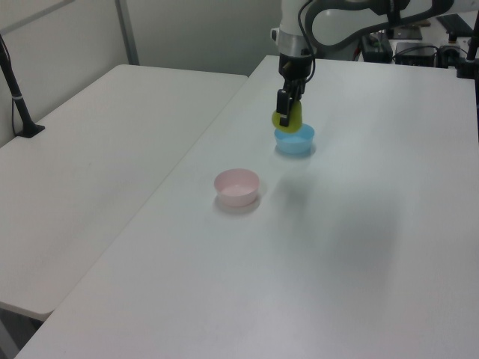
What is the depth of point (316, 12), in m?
0.839
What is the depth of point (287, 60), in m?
1.005
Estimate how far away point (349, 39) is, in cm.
84.5
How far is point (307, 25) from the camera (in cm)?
86.5
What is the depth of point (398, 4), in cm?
79.1
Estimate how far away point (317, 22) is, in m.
0.839
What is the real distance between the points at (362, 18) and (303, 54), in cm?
18.6
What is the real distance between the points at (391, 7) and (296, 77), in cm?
27.4
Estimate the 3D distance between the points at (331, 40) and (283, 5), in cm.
16.3
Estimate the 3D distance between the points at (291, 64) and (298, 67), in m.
0.016
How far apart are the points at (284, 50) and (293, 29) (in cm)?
5.3
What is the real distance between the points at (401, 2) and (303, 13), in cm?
20.7
